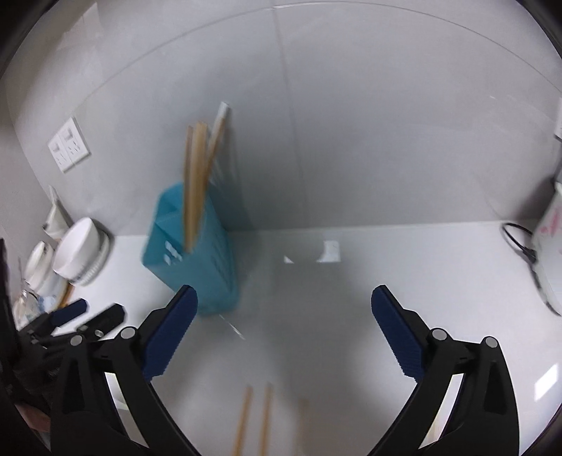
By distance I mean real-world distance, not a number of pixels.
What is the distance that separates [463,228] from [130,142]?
1.989 feet

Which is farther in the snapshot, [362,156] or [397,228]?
[397,228]

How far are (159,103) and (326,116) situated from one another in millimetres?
222

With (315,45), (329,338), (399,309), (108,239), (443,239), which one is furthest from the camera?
(108,239)

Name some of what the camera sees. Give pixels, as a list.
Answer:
- black cable (530, 254)

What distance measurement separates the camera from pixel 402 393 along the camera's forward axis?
0.582 ft

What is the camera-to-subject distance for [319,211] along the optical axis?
34.3 centimetres

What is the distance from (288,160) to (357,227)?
0.550 ft

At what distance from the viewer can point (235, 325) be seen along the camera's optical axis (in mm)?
282

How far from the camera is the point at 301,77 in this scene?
0.644 feet

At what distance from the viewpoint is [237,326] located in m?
0.280

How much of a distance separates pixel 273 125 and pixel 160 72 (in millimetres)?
172

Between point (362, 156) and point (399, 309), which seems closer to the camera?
point (399, 309)

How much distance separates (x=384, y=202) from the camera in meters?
0.314

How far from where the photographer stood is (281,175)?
0.299 metres

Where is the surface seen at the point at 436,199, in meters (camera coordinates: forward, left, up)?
(0.292, -0.248, 0.052)

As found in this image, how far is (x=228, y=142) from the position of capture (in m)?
0.265

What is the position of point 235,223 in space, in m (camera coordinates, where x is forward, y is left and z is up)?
(0.383, 0.088, 0.013)
